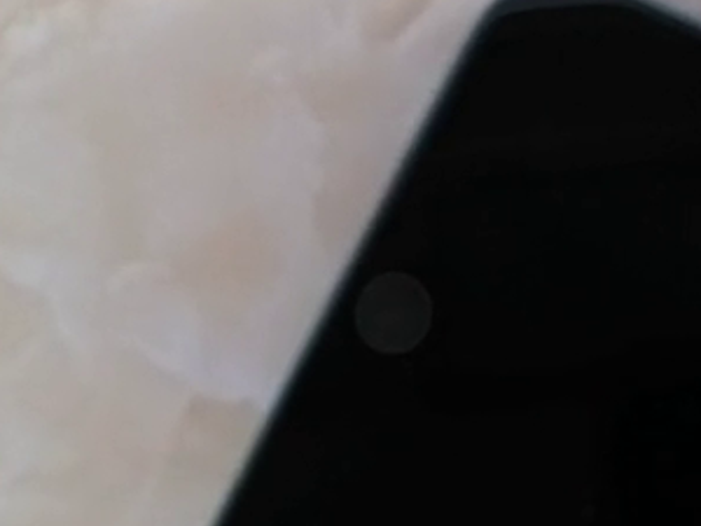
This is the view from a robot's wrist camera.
> Out of the point at (75, 47) and the point at (582, 106), which one is the farther away?
point at (75, 47)
